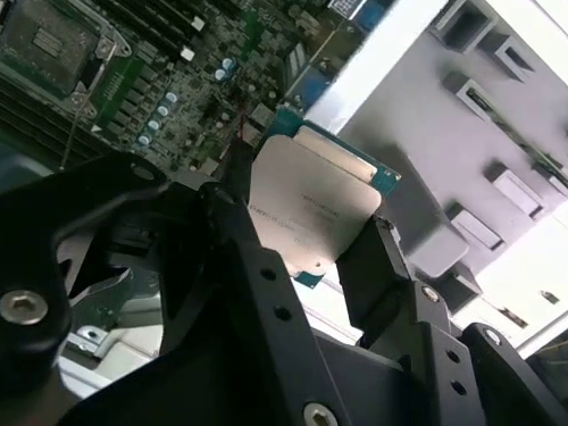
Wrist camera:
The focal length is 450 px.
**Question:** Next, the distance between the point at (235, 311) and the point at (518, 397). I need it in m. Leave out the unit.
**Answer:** 0.065

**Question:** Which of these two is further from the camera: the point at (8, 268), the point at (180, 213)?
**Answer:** point at (180, 213)

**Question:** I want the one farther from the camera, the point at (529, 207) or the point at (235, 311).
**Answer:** point at (529, 207)

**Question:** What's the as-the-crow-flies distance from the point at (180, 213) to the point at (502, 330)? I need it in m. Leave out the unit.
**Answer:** 0.465

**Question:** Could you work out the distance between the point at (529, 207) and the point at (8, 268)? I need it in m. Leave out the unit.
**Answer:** 0.412

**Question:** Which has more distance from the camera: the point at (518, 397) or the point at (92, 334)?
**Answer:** point at (92, 334)

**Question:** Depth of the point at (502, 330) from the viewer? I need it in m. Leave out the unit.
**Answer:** 0.475

